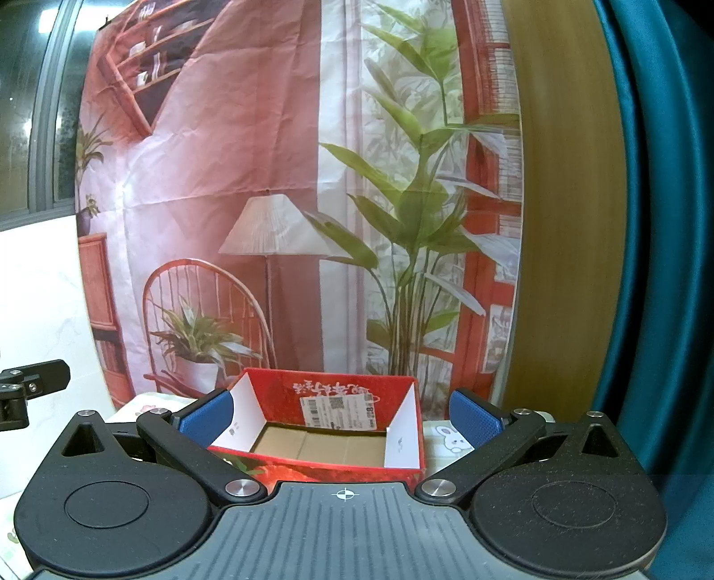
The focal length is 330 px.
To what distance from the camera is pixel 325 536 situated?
0.04 meters

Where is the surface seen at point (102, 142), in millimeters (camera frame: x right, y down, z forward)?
(-695, -495, 692)

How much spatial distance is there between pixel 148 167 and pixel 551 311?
0.99 metres

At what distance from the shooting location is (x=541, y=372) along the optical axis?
63.7cm

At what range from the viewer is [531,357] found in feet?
2.08

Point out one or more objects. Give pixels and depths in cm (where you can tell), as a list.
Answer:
- teal curtain (661,223)
- shipping label (339,408): 57.0 cm

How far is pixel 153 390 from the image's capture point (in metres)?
0.88

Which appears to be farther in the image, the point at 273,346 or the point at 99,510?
the point at 273,346

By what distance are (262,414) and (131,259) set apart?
0.56 metres

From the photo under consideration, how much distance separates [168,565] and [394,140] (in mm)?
634

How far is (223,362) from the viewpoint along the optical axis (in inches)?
29.47

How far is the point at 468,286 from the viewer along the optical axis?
0.60m

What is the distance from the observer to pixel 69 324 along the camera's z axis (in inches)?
36.28

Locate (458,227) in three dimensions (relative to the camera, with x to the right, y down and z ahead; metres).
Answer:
(0.215, -0.155, 0.574)

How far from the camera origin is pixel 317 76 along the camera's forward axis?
21.10 inches

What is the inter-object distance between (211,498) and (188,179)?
0.76m

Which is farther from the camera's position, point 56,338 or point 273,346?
point 56,338

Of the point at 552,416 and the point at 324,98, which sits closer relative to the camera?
the point at 324,98
